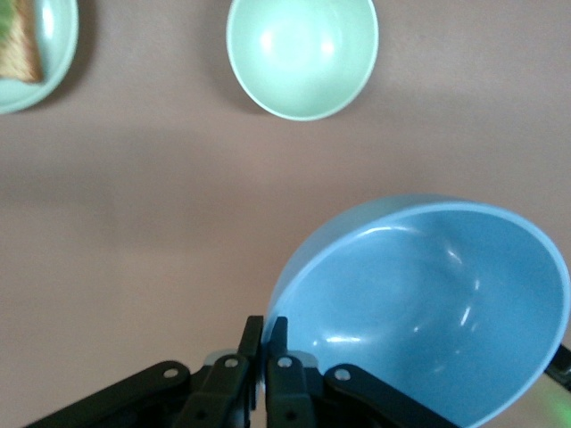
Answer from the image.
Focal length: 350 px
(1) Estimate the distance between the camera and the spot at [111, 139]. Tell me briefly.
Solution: I'd estimate 36.7 centimetres.
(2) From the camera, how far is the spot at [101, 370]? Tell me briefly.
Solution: That's 48.5 centimetres.
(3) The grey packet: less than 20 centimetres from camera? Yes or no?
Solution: I don't see a grey packet.
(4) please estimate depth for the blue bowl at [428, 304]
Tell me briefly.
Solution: Roughly 18.7 centimetres.
